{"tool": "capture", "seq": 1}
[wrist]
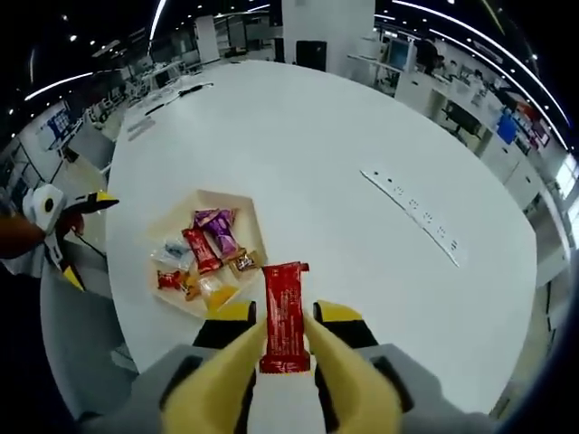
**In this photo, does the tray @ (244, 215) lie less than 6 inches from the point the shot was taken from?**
no

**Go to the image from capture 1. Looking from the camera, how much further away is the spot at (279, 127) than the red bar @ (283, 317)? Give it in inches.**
14.3 inches

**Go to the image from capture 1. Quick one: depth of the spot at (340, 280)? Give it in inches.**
10.2 inches

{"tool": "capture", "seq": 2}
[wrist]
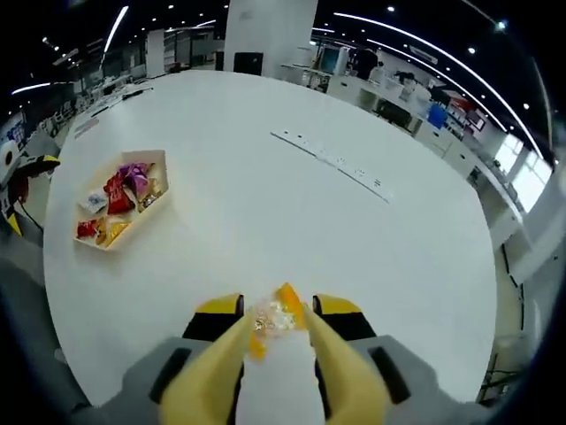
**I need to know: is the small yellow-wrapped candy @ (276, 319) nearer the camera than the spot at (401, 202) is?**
yes

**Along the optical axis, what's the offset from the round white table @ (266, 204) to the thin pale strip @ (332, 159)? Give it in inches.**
4.0 inches

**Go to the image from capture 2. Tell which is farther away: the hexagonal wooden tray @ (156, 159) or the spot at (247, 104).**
the spot at (247, 104)

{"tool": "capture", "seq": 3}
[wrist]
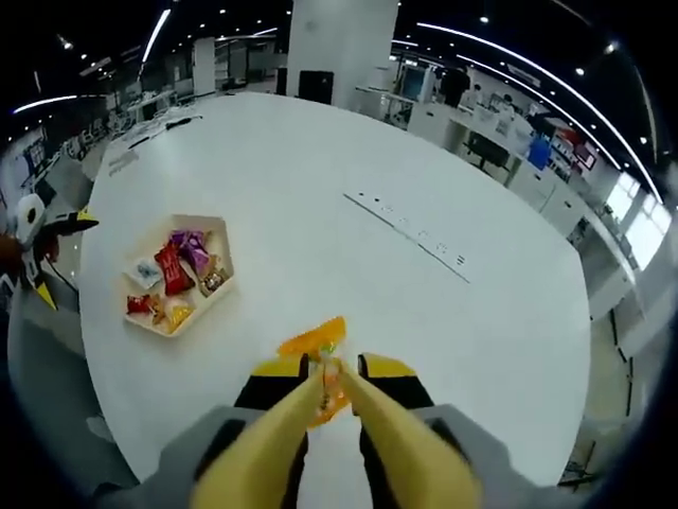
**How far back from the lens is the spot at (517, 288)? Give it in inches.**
13.0 inches

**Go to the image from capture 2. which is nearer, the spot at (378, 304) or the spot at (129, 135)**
the spot at (378, 304)

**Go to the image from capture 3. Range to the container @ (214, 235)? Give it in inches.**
12.4 inches

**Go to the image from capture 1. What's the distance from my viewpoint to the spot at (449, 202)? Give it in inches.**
12.9 inches

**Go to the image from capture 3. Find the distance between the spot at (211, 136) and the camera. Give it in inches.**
24.8 inches

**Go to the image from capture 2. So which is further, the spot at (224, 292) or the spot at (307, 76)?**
the spot at (307, 76)

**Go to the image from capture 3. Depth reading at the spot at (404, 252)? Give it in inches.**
13.9 inches

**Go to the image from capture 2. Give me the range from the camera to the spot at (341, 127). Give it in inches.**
19.4 inches

